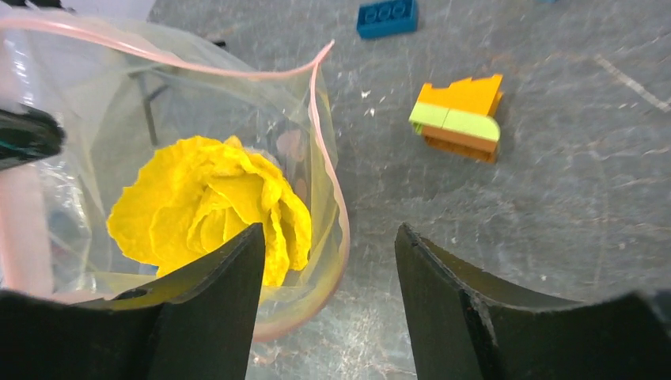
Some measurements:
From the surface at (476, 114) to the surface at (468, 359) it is 10.1 inches.
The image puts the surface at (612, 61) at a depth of 11.1 inches.
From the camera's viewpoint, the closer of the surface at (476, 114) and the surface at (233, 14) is the surface at (476, 114).
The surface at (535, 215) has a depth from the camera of 10.9 inches.
